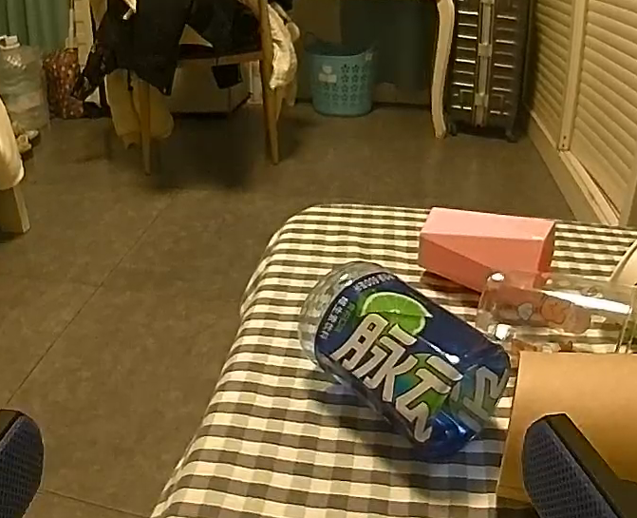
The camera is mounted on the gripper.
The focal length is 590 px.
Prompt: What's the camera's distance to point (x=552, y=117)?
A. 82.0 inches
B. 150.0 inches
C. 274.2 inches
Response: A

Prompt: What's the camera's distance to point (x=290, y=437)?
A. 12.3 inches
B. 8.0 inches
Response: A

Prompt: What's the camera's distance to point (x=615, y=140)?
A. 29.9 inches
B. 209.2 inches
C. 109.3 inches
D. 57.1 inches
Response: D

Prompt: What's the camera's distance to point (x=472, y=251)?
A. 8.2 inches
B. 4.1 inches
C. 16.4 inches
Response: C

